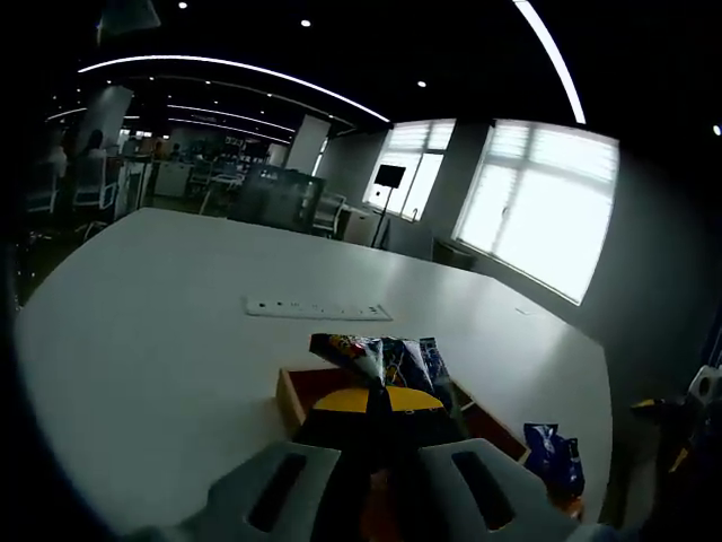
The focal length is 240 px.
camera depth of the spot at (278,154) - 5151 mm
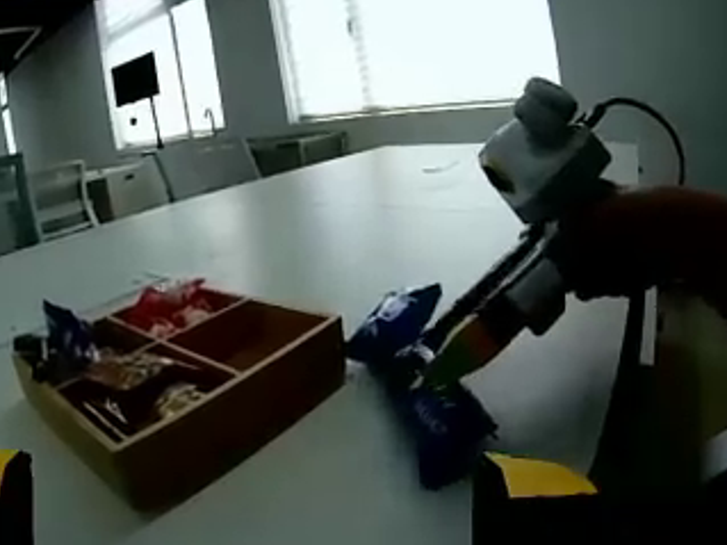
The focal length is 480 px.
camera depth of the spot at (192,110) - 3536 mm
